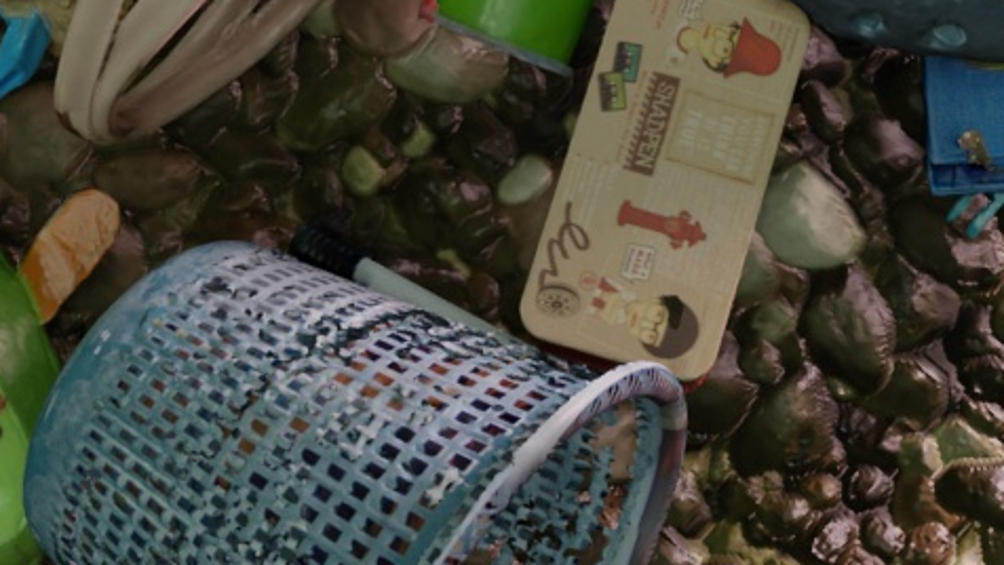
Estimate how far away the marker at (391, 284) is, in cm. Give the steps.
Edge pixels: (290, 240), (539, 350)
True span across the view ~ 12.1 cm
Apparent span = sqrt((539 - 290)**2 + (350 - 240)**2) = 272 px
Focal length ~ 1940 px
Distance = focal length * true span / apparent span = 1940 * 12.1 / 272 = 86.3 cm
